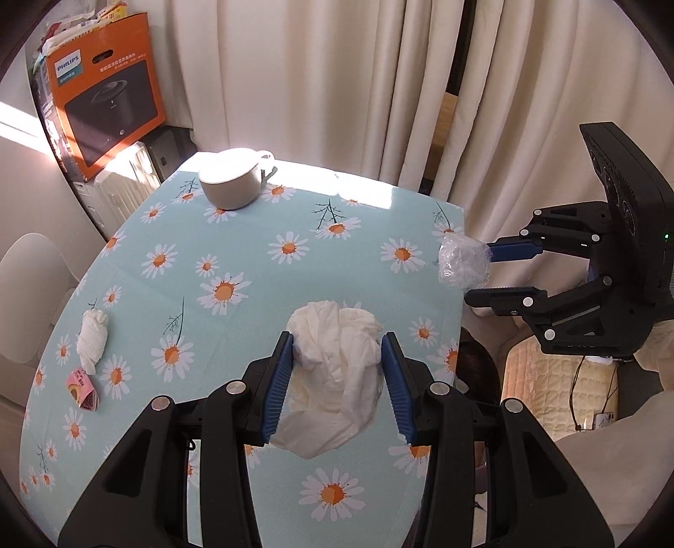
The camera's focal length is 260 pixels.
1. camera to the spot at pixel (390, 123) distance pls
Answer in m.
0.604
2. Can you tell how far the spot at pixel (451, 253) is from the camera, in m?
0.160
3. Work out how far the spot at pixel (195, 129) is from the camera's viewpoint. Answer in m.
0.859
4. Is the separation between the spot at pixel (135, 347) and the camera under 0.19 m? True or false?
False
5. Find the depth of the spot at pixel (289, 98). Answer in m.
0.652
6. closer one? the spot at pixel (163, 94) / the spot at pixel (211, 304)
spot at pixel (211, 304)
